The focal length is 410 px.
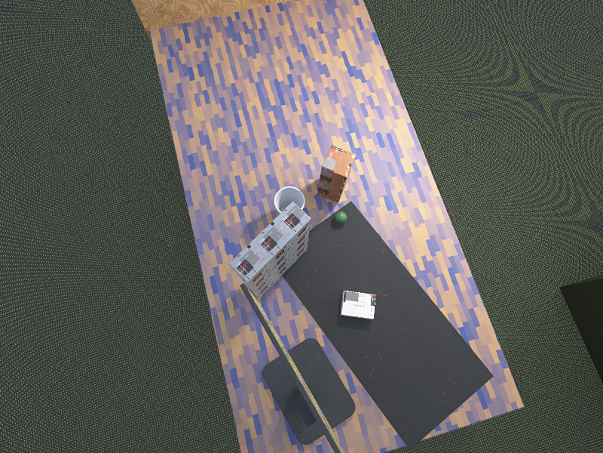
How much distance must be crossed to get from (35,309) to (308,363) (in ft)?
4.41

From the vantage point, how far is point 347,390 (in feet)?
3.48

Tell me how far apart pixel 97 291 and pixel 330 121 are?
1.26 metres

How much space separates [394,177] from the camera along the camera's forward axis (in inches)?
48.40

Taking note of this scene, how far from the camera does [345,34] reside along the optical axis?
1.37 meters

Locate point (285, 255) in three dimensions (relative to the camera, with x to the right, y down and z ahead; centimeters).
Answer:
(-3.8, 6.7, 94.5)

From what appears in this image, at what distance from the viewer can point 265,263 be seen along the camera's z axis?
0.84 meters

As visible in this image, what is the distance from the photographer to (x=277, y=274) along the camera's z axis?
106.3 cm

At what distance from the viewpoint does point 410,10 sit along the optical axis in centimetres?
222.2

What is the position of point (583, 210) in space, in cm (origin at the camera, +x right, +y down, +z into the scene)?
(132.9, -7.6, 192.3)

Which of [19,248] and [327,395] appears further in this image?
[19,248]

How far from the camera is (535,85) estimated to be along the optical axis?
6.912 feet

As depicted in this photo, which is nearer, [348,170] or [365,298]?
[348,170]

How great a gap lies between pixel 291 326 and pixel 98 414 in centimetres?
107.3

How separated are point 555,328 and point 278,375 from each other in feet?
4.48

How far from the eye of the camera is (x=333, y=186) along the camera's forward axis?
1.10 metres

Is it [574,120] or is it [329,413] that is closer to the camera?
[329,413]
